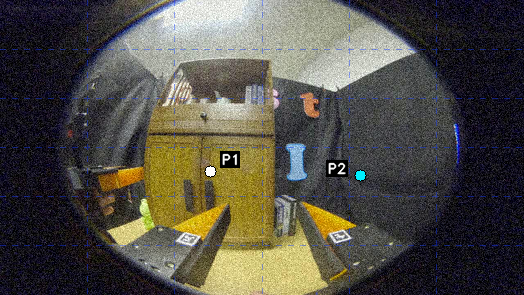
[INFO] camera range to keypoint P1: 47.5 cm.
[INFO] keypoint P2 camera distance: 79.7 cm.
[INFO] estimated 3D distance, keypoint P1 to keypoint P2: 102.9 cm.
